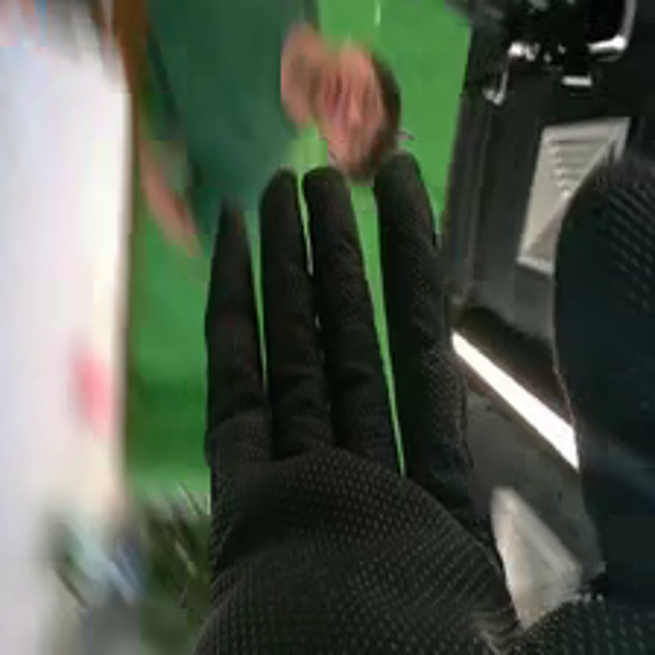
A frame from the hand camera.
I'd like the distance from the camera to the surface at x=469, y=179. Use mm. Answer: Approximately 2722 mm.
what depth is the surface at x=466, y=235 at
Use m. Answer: 2.696 m, roughly.
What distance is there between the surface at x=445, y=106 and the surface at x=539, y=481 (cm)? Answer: ~133.5 cm
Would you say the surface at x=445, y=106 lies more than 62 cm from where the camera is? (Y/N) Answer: Y
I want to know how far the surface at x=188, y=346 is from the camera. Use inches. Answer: About 50.1 in.
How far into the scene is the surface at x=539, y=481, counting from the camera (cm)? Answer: Roughly 190.7 cm from the viewpoint.
